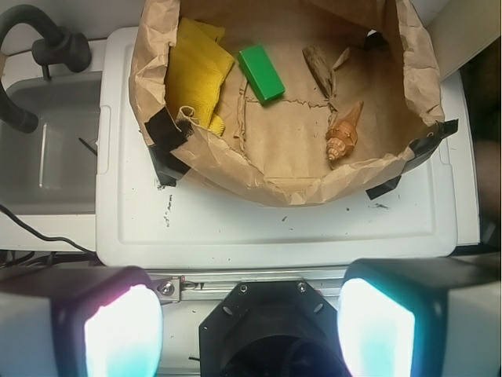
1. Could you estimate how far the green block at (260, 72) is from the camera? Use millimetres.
278 mm.
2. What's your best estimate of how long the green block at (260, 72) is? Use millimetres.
63 mm.
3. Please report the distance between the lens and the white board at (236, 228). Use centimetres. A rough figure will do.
28 cm.
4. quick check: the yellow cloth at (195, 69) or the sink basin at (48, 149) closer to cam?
The yellow cloth.
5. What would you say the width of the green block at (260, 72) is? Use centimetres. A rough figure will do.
3 cm.
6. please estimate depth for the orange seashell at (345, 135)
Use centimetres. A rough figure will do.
27 cm.
